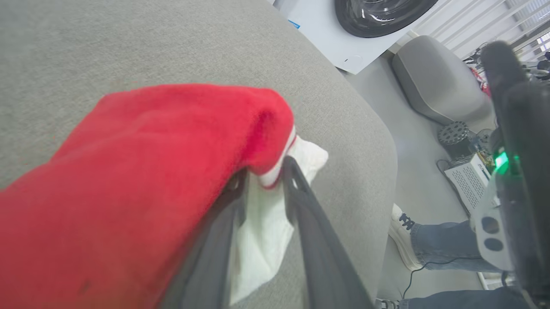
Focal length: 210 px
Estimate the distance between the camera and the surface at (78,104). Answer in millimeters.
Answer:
approx. 150 mm
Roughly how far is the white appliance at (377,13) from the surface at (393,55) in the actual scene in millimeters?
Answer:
approx. 994 mm
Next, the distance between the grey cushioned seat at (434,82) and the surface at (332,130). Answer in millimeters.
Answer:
approx. 1577 mm
